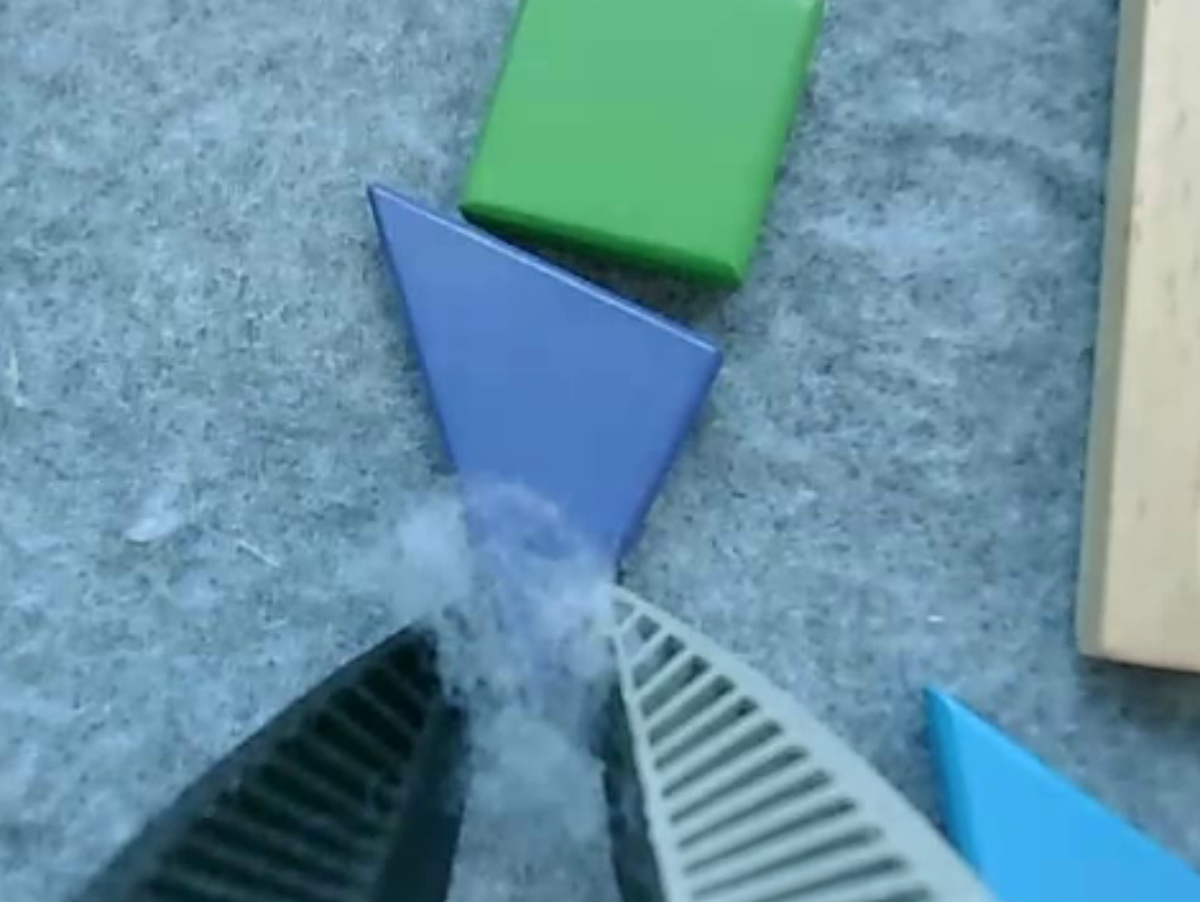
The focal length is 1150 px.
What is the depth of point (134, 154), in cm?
14.8
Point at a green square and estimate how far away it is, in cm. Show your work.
Location: (647, 90)
Endpoints: (502, 71), (780, 149)
Apparent size = sqrt((780 - 502)**2 + (149 - 71)**2) = 289 px
Real size ~ 3.3 cm
Distance = focal length * real size / apparent size = 1150 * 3.3 / 289 = 13.1 cm
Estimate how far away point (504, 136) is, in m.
0.134
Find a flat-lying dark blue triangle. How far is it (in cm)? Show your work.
Location: (568, 392)
Endpoints: (454, 460), (551, 266)
Apparent size = sqrt((551 - 454)**2 + (460 - 266)**2) = 217 px
Real size ~ 2.5 cm
Distance = focal length * real size / apparent size = 1150 * 2.5 / 217 = 13.2 cm
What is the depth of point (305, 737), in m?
0.101
